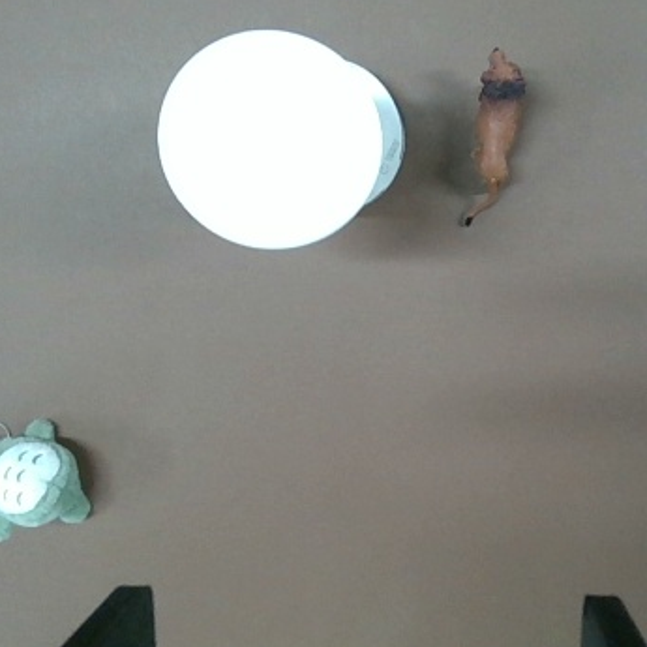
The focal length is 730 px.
Would you mind estimating how wide the lamp at pixel column 282, row 135 is? A rough figure will do. Write numbers in words.

Eleven centimetres

